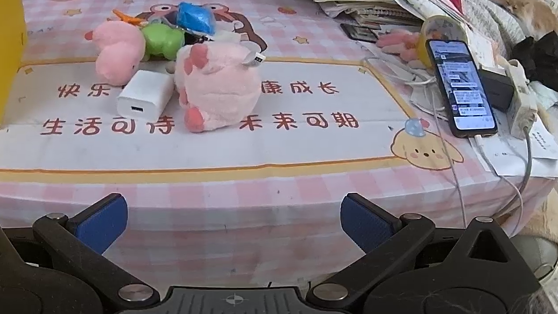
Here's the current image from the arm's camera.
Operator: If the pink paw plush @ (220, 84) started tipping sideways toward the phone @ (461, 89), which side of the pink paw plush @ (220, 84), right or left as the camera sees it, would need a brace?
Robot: Right.
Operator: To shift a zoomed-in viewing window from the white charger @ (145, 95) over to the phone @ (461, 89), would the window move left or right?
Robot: Right.
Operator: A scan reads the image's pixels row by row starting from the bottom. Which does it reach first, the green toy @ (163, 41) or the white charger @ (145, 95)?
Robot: The white charger.
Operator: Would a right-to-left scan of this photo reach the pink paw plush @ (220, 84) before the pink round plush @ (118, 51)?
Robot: Yes.
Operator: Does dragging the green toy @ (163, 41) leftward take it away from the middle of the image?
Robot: Yes.
